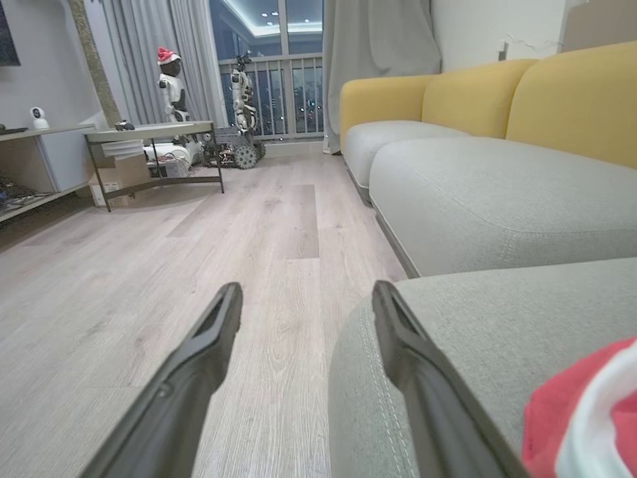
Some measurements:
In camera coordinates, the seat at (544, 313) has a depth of 30.1 cm.
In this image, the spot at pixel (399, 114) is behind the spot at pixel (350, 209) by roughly 79.4 cm.
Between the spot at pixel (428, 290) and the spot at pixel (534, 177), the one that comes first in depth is the spot at pixel (428, 290).
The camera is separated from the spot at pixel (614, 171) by 74.6 cm.
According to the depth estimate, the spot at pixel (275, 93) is 341.5 cm from the camera.
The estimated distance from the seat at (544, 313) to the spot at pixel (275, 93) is 354.9 cm.
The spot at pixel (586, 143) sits 104.2 cm from the camera.
